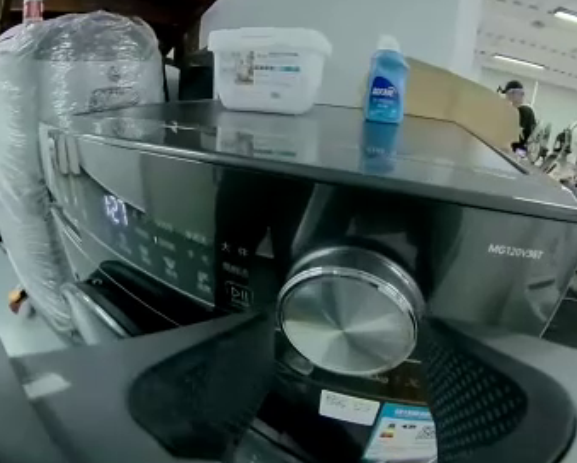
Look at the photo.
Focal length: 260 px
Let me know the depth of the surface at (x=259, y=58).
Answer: around 28.5 cm
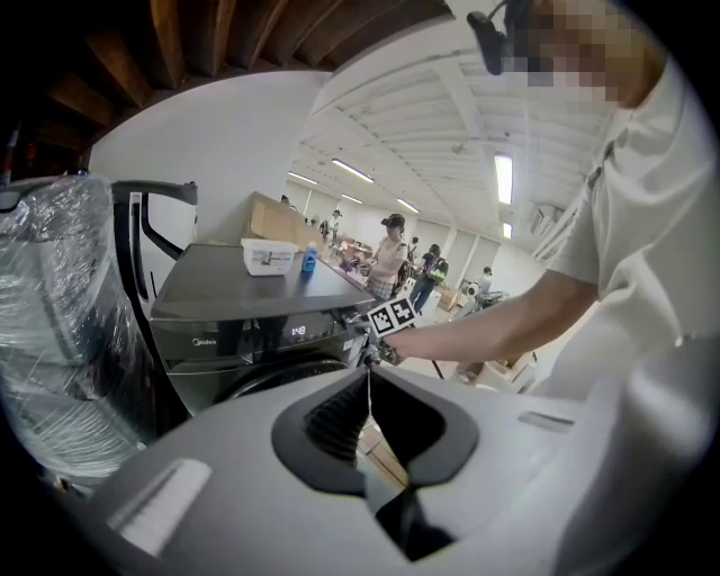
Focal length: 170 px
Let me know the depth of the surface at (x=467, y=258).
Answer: around 426.5 cm
